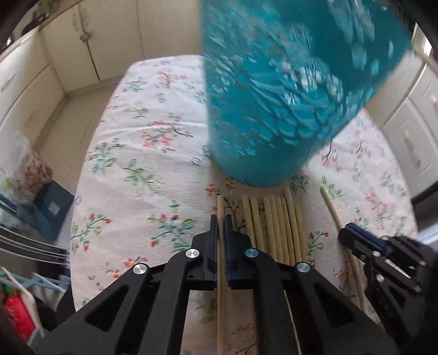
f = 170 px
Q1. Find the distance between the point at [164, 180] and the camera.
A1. 5.8 inches

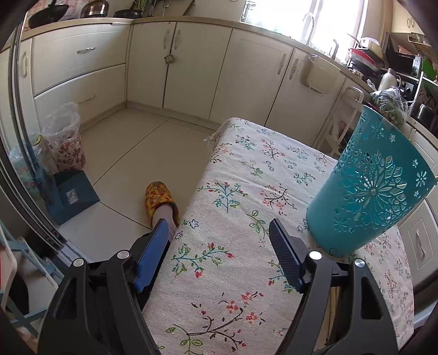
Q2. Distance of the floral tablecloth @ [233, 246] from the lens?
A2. 5.9 inches

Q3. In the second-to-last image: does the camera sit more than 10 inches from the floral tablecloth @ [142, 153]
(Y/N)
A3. N

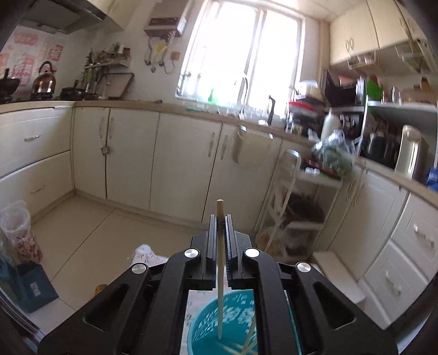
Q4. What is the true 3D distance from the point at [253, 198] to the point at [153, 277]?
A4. 40.2 inches

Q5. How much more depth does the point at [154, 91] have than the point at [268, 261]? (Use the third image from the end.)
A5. 5.2 inches

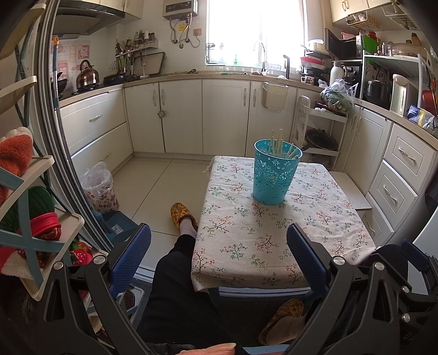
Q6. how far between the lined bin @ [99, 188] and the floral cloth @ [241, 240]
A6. 34.4 inches

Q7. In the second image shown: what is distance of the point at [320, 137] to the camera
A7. 37.4 inches

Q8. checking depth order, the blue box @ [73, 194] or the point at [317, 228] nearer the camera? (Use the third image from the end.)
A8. The point at [317, 228]

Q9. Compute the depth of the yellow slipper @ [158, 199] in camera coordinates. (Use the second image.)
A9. 22.9 inches

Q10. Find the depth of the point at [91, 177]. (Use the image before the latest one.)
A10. 39.4 inches

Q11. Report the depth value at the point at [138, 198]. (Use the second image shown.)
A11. 25.6 inches

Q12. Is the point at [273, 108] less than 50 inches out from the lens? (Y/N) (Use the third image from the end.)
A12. Y

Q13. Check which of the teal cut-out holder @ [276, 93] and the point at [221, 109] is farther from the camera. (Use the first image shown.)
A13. The point at [221, 109]

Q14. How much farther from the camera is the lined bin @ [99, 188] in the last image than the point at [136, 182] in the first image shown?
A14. 26.4 inches

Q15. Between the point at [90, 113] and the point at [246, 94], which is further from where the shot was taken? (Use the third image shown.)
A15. The point at [246, 94]

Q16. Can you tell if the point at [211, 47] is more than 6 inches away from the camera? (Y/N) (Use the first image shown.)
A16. N

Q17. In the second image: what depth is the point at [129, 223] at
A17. 22.0 inches

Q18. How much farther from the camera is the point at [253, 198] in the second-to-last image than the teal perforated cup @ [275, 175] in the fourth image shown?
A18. 25.4 inches

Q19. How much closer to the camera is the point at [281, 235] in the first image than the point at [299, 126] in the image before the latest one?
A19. 37.5 inches

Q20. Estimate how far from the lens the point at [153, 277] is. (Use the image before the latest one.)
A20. 2.6 inches

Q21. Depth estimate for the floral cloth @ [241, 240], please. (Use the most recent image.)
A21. 14.4 inches

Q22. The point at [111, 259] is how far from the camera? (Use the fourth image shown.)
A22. 2.7 inches

